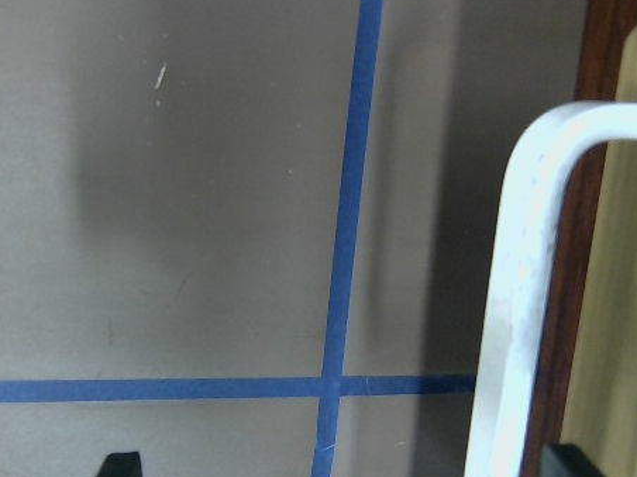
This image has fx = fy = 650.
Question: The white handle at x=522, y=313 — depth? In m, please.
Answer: about 0.146 metres

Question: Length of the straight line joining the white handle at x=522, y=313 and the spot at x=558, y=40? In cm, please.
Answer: about 19.6 centimetres

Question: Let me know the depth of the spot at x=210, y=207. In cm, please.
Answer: about 27.2 centimetres

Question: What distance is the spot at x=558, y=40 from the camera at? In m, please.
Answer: about 0.298 metres

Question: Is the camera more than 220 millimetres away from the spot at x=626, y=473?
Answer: no

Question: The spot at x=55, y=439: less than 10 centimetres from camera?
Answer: no

